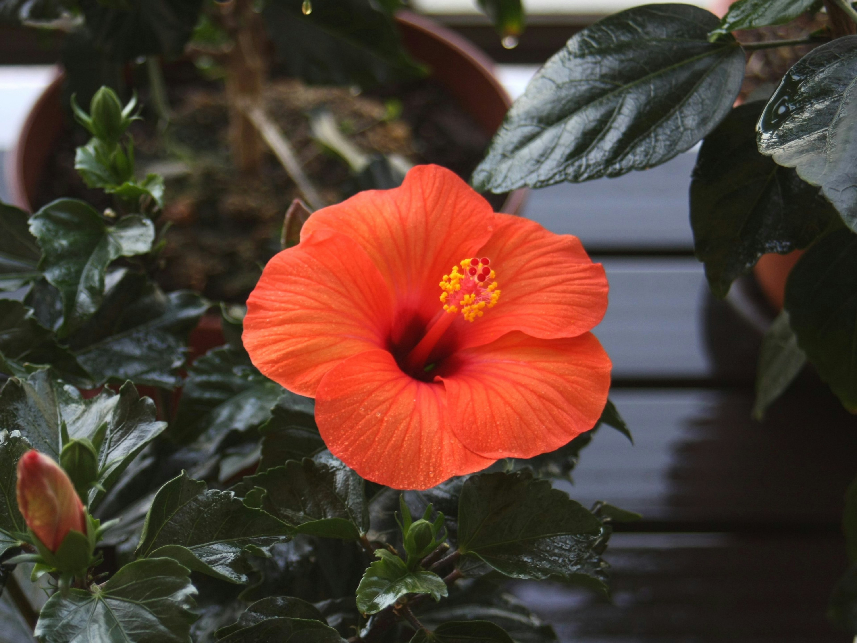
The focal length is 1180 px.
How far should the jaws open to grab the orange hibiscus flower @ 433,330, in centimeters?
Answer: 10.8 cm
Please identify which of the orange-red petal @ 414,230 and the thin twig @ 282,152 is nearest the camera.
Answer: The orange-red petal
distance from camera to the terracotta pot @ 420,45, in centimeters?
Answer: 66.4 cm
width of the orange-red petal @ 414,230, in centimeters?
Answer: 6.0 cm
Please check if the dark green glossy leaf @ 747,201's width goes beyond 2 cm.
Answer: Yes
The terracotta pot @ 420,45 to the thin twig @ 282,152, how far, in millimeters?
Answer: 130 mm
